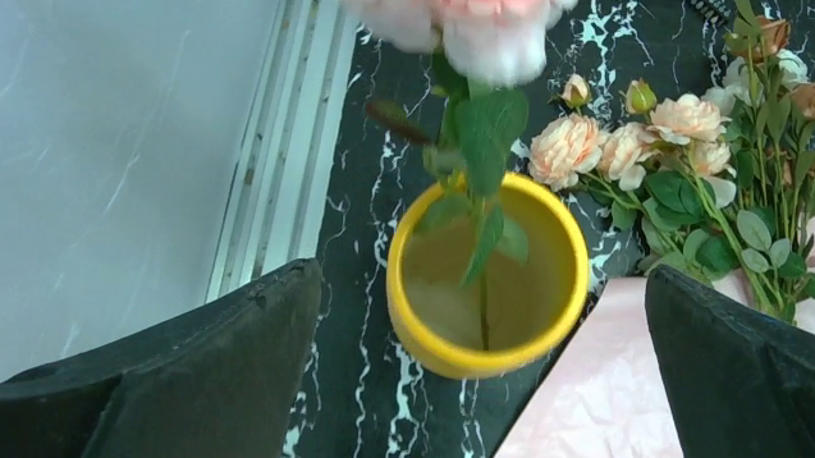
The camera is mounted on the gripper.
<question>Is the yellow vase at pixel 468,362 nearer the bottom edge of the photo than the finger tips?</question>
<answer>Yes.</answer>
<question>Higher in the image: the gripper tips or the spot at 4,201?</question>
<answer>In the image, the spot at 4,201 appears higher than the gripper tips.</answer>
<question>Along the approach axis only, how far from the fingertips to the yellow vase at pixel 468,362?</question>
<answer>0.6 inches or so.</answer>
